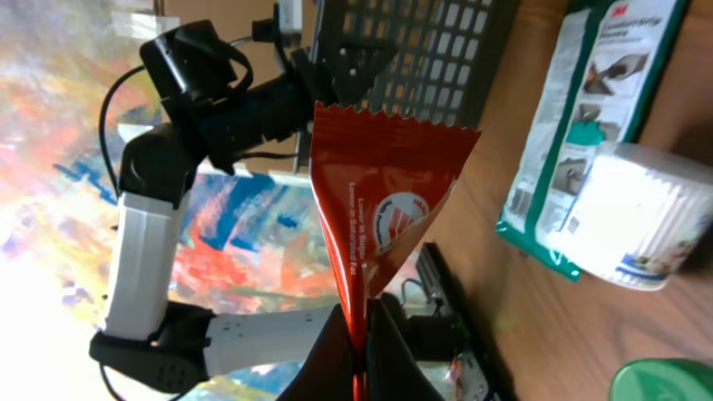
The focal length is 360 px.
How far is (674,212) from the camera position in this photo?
219mm

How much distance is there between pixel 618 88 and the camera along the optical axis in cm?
31.4

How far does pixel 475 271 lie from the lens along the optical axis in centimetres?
53.4

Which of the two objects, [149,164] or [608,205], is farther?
[149,164]

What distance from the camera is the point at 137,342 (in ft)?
1.320

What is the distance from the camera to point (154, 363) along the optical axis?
401 mm

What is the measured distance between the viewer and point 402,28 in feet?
1.586

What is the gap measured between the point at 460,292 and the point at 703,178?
15.15 inches

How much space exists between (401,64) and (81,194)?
3.135 feet

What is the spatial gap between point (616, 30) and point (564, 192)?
0.497 ft

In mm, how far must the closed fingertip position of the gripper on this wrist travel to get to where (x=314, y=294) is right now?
1161

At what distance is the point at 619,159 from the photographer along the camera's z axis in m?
0.238

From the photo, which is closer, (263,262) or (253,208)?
(253,208)

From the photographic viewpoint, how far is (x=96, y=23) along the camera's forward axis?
0.807 m

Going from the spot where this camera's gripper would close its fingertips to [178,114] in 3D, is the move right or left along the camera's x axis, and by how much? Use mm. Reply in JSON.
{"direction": "left", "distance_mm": 165}

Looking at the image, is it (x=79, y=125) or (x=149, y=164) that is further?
(x=79, y=125)

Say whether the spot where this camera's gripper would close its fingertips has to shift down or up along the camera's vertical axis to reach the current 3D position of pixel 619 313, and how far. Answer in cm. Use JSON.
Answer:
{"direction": "down", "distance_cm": 6.2}

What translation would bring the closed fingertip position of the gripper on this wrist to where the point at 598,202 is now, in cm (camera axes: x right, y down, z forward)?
(17.1, -3.3, 15.5)

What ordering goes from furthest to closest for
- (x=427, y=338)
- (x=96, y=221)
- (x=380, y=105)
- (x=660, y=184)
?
1. (x=96, y=221)
2. (x=380, y=105)
3. (x=427, y=338)
4. (x=660, y=184)

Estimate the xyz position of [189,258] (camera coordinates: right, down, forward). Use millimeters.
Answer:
(-500, 184, 1103)

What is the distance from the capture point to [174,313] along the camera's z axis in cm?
45.1

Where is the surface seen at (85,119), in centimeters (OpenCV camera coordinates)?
(-66.9, -19.8, 89.3)

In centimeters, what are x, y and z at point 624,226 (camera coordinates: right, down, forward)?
(17.9, 1.8, 23.6)

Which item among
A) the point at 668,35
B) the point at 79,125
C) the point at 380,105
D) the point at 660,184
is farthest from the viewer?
the point at 79,125

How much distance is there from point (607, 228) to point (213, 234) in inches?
40.19

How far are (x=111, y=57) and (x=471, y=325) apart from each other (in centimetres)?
95.3

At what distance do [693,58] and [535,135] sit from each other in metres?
0.158
